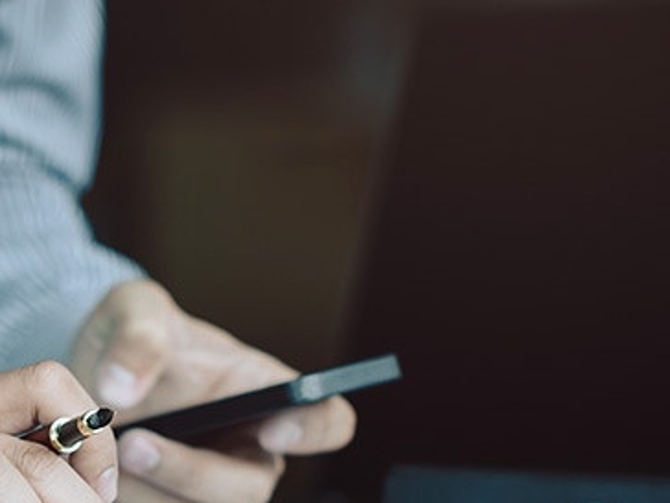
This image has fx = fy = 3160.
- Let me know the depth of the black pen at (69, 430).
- ~1.04 m
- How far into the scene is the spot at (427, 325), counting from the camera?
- ~1.70 m
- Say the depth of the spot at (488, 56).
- ~1.72 m
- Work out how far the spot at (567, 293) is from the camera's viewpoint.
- ~1.66 m
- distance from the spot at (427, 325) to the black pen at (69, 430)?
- ~0.69 m
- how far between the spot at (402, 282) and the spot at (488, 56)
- ~0.13 m
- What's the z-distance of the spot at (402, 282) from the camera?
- ~1.71 m
